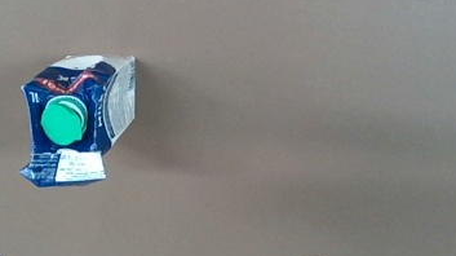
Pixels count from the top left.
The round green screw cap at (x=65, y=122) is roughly 3.3 centimetres across.
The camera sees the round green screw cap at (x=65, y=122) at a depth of 35.2 centimetres.
